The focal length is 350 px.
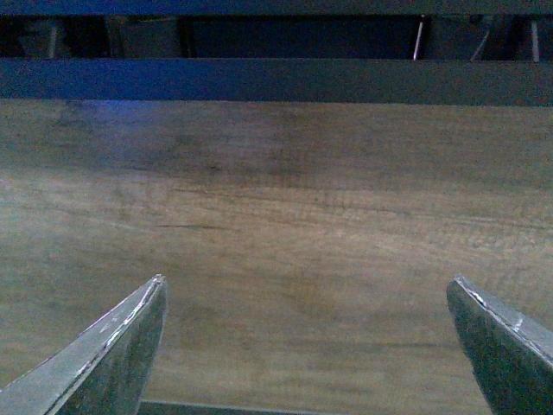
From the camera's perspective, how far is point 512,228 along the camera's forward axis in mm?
267

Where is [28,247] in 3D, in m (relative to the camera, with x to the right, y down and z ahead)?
(-0.229, 0.033, 0.314)

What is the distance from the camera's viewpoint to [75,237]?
30.4 cm

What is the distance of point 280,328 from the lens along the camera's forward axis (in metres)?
0.330

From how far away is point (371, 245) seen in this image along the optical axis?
11.17 inches

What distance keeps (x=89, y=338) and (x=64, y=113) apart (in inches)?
10.07

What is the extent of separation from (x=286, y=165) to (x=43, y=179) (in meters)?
0.205

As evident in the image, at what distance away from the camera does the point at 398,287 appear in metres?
0.297

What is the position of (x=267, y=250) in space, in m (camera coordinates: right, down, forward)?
(-0.008, 0.033, 0.295)

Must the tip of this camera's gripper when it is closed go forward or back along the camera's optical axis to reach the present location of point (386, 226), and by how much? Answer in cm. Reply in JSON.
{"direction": "forward", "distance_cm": 17.5}

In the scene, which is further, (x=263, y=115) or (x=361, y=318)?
(x=361, y=318)

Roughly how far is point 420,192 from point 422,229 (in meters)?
0.032

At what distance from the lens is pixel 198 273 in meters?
0.308

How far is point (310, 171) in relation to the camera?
0.265 metres

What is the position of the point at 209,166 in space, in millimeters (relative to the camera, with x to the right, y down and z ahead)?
(-53, -36, 271)

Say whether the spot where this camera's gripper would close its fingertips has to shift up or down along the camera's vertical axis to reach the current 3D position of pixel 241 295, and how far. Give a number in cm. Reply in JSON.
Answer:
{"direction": "down", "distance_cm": 5.4}

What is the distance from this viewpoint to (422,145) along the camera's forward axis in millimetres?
250

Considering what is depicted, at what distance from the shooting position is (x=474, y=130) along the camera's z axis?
244mm

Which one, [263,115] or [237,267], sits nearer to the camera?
[263,115]

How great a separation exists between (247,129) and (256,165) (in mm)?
28

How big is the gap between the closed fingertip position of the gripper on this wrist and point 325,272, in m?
0.204

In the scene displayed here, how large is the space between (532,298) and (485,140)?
148 mm

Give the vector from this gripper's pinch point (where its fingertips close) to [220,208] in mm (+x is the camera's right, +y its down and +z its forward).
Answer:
(-54, -25, 182)

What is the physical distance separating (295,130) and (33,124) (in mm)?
209
